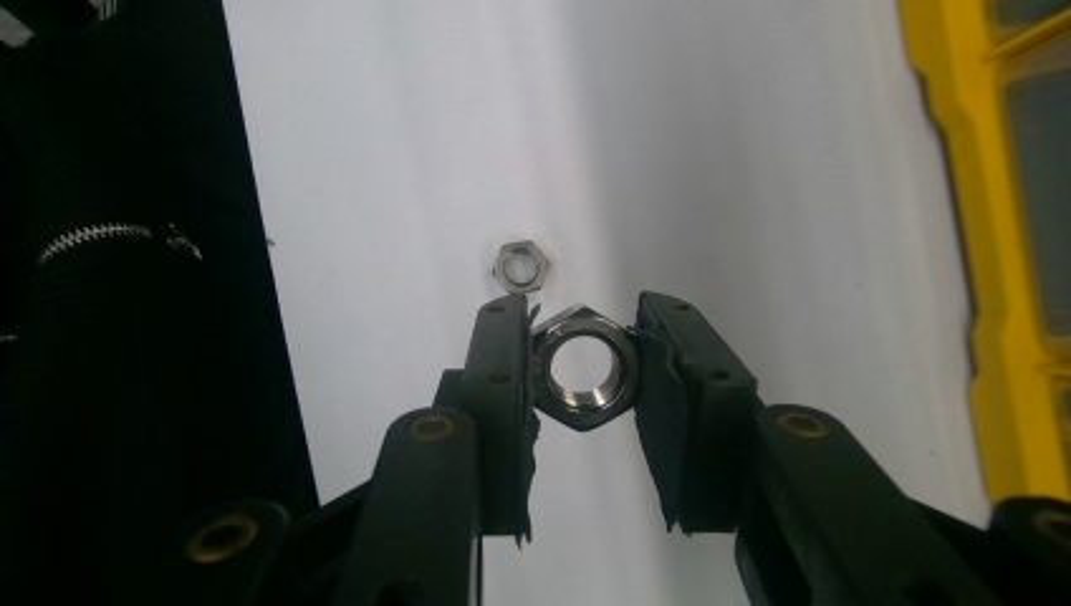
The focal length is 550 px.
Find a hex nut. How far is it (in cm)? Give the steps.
Pixel: (519, 248)
Opposite edges: (493, 266), (549, 266)
Apparent size = 549 - 493 = 56 px
True size: about 2.3 cm
Distance = focal length * true size / apparent size = 550 * 2.3 / 56 = 22.6 cm
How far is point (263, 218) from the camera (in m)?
0.228
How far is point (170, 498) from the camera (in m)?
0.229
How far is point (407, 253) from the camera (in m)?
0.230
